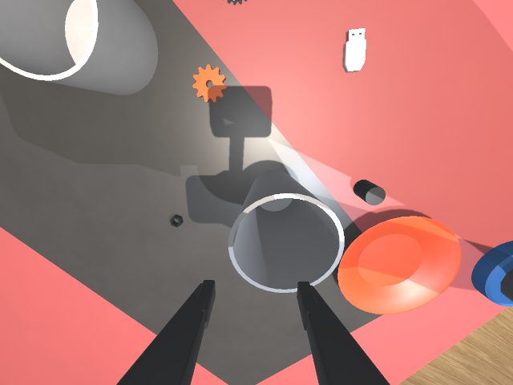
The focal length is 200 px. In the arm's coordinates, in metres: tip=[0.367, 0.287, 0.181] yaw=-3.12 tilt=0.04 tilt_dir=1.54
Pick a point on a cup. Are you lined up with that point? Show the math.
Cup: at (284, 235)
Going straight down, the gripper lands at: (257, 201)
Offset right in the image ≈ 0.027 m
Offset up in the image ≈ -0.015 m
Image right, in the arm's axes = (cos(yaw), sin(yaw)) = (cos(-3.12), sin(-3.12)) = (-1.000, -0.022)
Image up, in the arm's axes = (-sin(yaw), cos(yaw)) = (0.022, -1.000)
Move = offset right · image right + offset up · image up = 0.027 · (-1.000, -0.022) + (-0.015) · (0.022, -1.000) = (-0.027, 0.014) m
Goal = tip + move = (0.367, 0.287) + (-0.027, 0.014) = (0.340, 0.301) m
Length of the move = √((-0.027)² + 0.014²) = 0.030 m
Lined up (within 0.02 m)? 0.030 ≥ 0.02, so no
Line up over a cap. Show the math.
Cap: at (369, 192)
Going straight down, the gripper lands at: (257, 201)
Offset right in the image ≈ 0.113 m
Offset up in the image ≈ 0.022 m
Image right, in the arm's axes = (cos(yaw), sin(yaw)) = (cos(-3.12), sin(-3.12)) = (-1.000, -0.022)
Image up, in the arm's axes = (-sin(yaw), cos(yaw)) = (0.022, -1.000)
Move = offset right · image right + offset up · image up = 0.113 · (-1.000, -0.022) + 0.022 · (0.022, -1.000) = (-0.113, -0.024) m
Goal = tip + move = (0.367, 0.287) + (-0.113, -0.024) = (0.254, 0.263) m
Length of the move = √((-0.113)² + (-0.024)²) = 0.116 m
Already lined up (within 0.02 m)? 0.116 ≥ 0.02, so no
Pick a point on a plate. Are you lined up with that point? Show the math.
Plate: at (399, 265)
Going straight down, the gripper lands at: (257, 201)
Offset right in the image ≈ 0.184 m
Offset up in the image ≈ -0.084 m
Image right, in the arm's axes = (cos(yaw), sin(yaw)) = (cos(-3.12), sin(-3.12)) = (-1.000, -0.022)
Image up, in the arm's axes = (-sin(yaw), cos(yaw)) = (0.022, -1.000)
Move = offset right · image right + offset up · image up = 0.184 · (-1.000, -0.022) + (-0.084) · (0.022, -1.000) = (-0.186, 0.080) m
Goal = tip + move = (0.367, 0.287) + (-0.186, 0.080) = (0.181, 0.367) m
Length of the move = √((-0.186)² + 0.080²) = 0.202 m
Lined up (within 0.02 m)? 0.202 ≥ 0.02, so no
